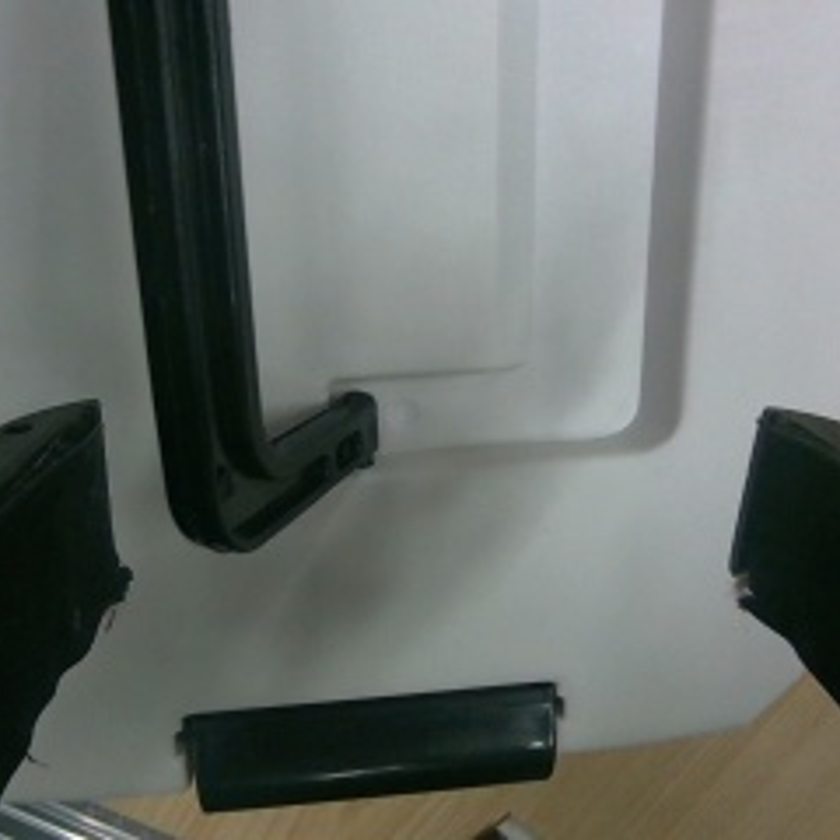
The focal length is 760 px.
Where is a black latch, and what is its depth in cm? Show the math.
Position in the image: (372, 747)
Opposite edges: (186, 764), (559, 731)
Apparent size = √((559 − 186)² + (764 − 731)²) = 374 px
True size ≈ 7.1 cm
Depth = focal length × true size ÷ apparent size = 760 × 7.1 ÷ 374 = 14.4 cm
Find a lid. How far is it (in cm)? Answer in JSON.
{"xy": [589, 211], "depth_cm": 12.6}
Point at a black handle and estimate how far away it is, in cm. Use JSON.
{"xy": [190, 316], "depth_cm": 8.1}
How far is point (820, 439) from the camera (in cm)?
8.4
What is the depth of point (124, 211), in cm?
11.8
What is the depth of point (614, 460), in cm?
13.6
